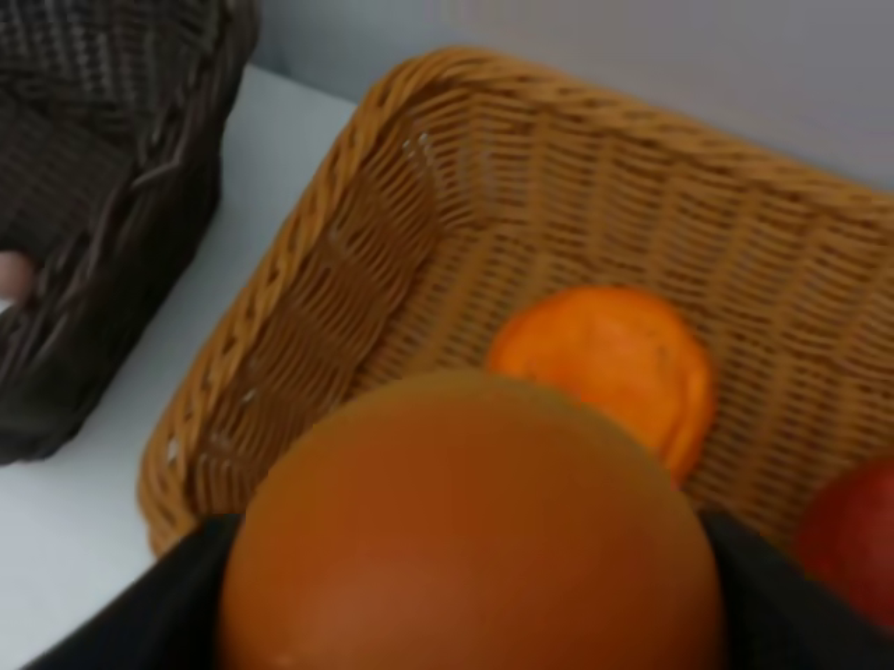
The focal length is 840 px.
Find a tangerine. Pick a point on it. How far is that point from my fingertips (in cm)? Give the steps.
Where the fingertips would meet: at (480, 556), depth ≈ 12.0 cm
Tangerine: at (608, 363), depth ≈ 24.9 cm
Forward = object depth - fingertip depth = 24.9 - 12.0 = 12.9 cm
Right of the fingertips ≈ 4.3 cm
Down from the fingertips ≈ -2.4 cm
Straight-line distance = √(forward² + right² + down²) = √(12.9² + 4.3² + (-2.4)²) = 13.8 cm
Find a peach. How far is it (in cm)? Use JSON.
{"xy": [468, 536], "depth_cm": 8.4}
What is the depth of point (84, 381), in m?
0.29
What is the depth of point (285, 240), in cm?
27.4
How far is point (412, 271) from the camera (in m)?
0.33
